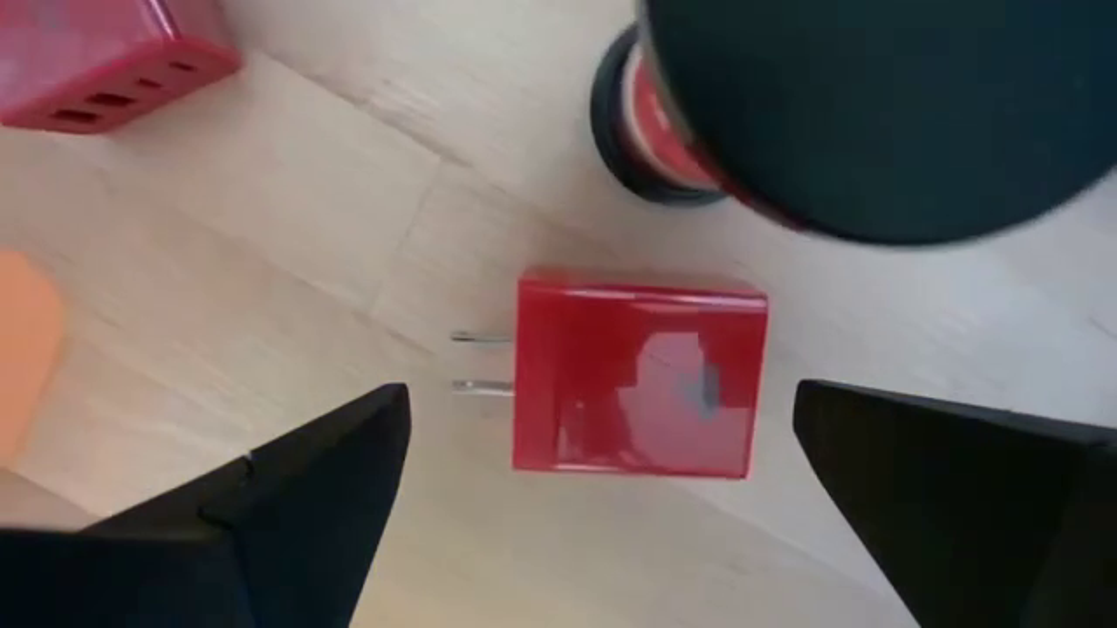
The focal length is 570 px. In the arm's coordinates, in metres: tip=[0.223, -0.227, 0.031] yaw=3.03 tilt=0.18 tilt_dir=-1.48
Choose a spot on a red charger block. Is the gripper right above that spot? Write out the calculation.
Red charger block: at (641, 374)
Where the gripper would land: (604, 380)
Offset right in the picture ≈ 0.008 m
Offset up in the picture ≈ 0.002 m
Picture right, in the arm's axes = (cos(yaw), sin(yaw)) = (cos(3.03), sin(3.03)) = (-0.994, 0.111)
Picture up, in the arm's axes = (-sin(yaw), cos(yaw)) = (-0.111, -0.994)
Move = offset right * picture right + offset up * picture up = 0.008 * (-0.994, 0.111) + 0.002 * (-0.111, -0.994) = (-0.008, -0.001) m
Goal = tip + move = (0.223, -0.227) + (-0.008, -0.001) = (0.215, -0.228) m
Distance to move = sqrt((-0.008)^2 + (-0.001)^2) = 0.008 m
Lined up (within 0.02 m)? 0.008 < 0.02, so yes
